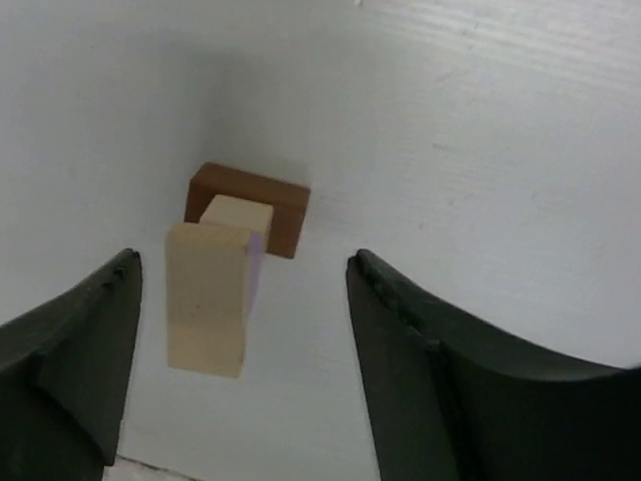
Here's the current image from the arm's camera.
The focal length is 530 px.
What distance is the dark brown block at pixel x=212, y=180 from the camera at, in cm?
About 26.9 cm.

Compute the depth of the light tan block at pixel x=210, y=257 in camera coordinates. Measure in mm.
That's 192 mm.

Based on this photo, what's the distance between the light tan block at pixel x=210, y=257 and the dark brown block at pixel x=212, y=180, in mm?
My estimate is 81 mm.

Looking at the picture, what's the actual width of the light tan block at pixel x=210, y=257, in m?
That'd be about 0.030 m.

